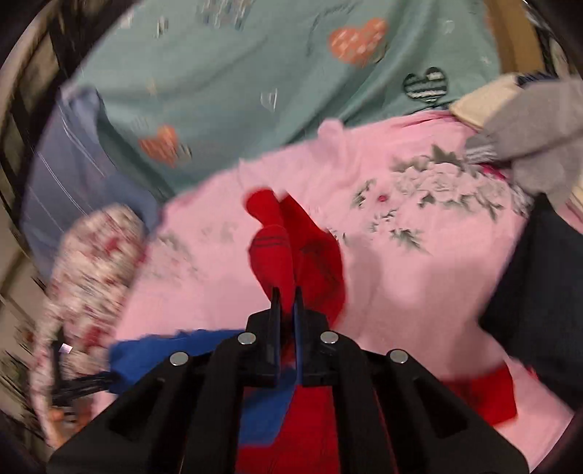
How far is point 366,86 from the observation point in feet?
1.420

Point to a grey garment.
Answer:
(539, 146)

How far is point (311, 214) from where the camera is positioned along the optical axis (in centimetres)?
39.3

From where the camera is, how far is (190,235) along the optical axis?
0.518 m

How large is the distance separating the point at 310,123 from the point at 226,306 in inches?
17.63

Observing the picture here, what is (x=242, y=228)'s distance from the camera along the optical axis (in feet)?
1.467

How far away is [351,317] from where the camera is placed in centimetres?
24.5

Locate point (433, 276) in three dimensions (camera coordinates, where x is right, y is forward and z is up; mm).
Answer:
(170, 227, -47)

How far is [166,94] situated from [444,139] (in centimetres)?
67.2

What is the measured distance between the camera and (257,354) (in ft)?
0.227

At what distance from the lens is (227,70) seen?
1.366ft

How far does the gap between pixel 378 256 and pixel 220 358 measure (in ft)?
0.859

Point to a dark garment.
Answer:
(539, 292)

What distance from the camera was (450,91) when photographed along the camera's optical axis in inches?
15.62

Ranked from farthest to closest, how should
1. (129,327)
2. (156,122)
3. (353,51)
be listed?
(156,122) → (129,327) → (353,51)

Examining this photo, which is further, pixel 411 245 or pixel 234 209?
pixel 234 209

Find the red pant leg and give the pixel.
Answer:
[271,255]

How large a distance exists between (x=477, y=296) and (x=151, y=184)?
0.870 m

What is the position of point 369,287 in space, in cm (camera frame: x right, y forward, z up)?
(9.6, 26.1, -6.2)

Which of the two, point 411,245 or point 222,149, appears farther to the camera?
point 222,149
